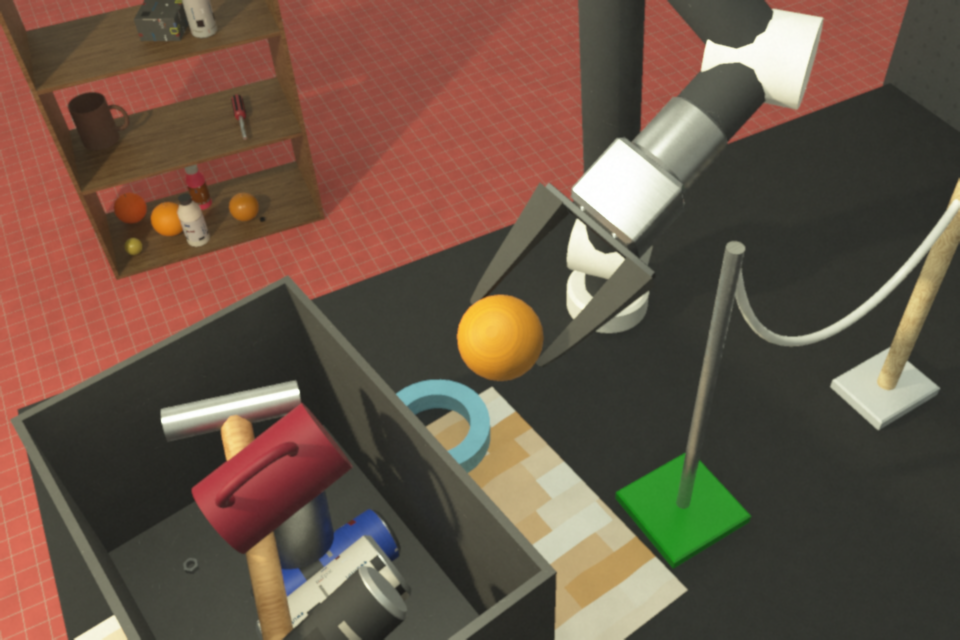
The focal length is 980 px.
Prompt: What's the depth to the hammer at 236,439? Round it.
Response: From the lens, the hammer at 236,439 is about 79 cm away.

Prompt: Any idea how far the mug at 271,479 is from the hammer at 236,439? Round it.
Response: From the mug at 271,479 to the hammer at 236,439 it is 6 cm.

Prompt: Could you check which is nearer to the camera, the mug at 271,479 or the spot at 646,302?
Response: Depth-wise, of the mug at 271,479 and the spot at 646,302, the nearer is the mug at 271,479.

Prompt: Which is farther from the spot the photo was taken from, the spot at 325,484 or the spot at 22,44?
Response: Looking at the spot at 325,484 and the spot at 22,44, the one further back is the spot at 22,44.

